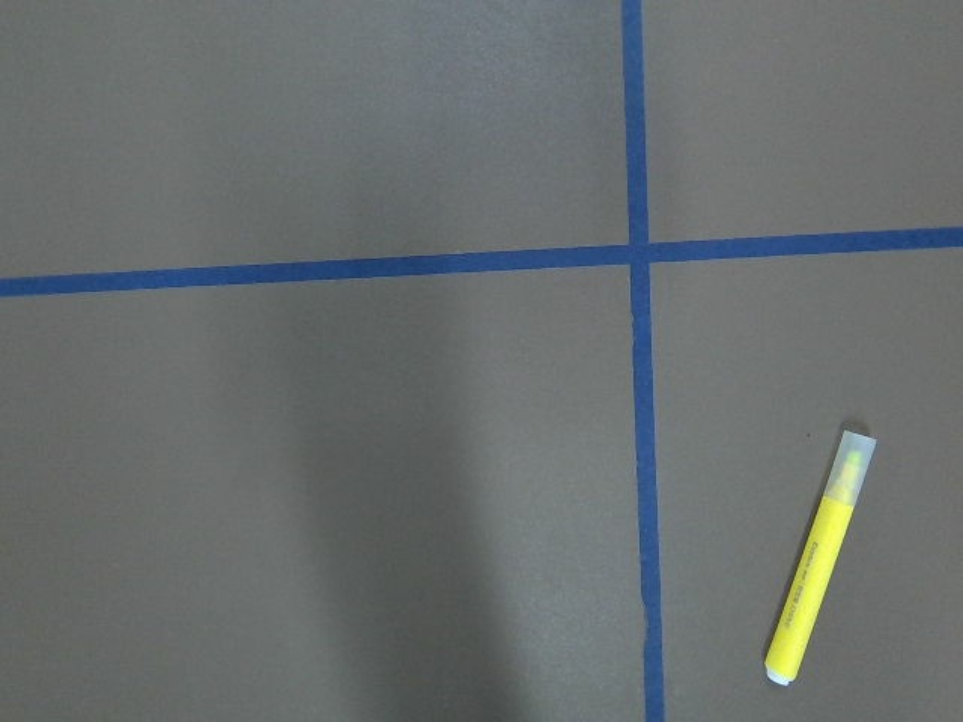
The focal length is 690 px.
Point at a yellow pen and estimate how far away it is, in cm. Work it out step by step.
Pixel: (807, 590)
Opposite edges: (776, 681), (860, 435)
Size in pixels = √((860 - 776)² + (681 - 435)²) = 260 px
Real size ≈ 13.2 cm
Distance = focal length · real size / size in pixels = 690 · 13.2 / 260 = 35.0 cm
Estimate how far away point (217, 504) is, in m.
0.378
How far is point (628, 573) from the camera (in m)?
0.366
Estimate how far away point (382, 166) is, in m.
0.364
